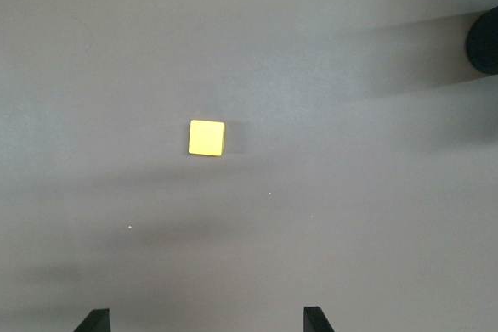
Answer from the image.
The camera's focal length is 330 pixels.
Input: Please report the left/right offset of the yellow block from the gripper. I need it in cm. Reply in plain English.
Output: Around 1.9 centimetres left.
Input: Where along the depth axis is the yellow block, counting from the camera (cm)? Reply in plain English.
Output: About 49.0 centimetres from the camera.
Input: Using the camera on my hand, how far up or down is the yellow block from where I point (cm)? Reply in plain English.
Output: Go 11.1 centimetres up.
